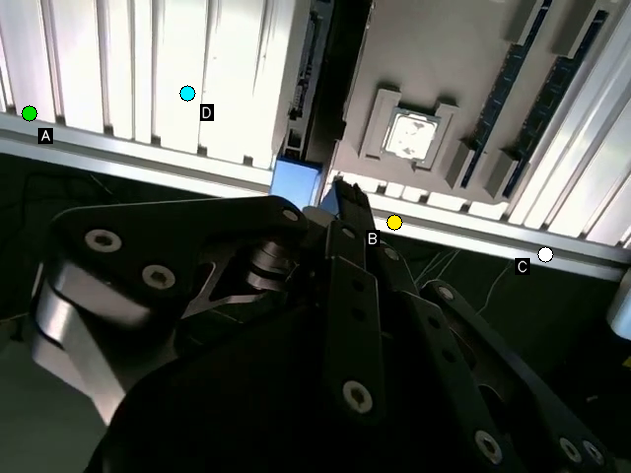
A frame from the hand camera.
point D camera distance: 310mm
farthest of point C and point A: Point C
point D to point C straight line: 359mm
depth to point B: 364mm
